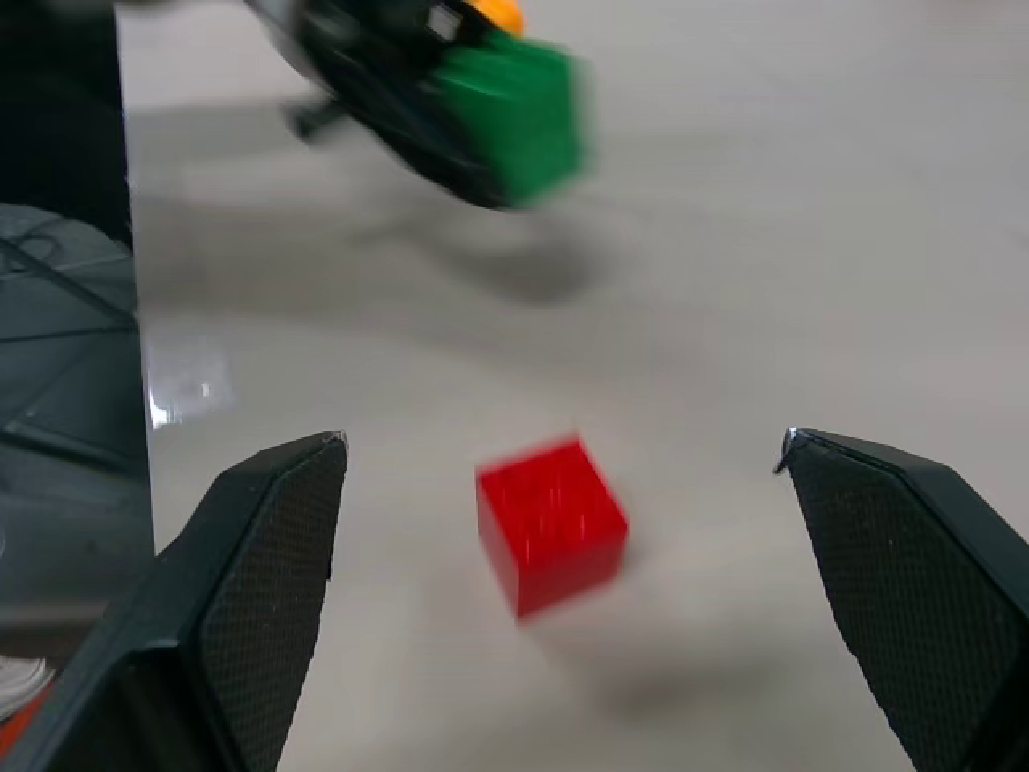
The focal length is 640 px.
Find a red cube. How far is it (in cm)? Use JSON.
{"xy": [549, 521], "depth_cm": 16.1}
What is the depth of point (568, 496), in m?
0.166
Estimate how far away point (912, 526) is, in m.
0.071
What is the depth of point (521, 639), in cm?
17.0
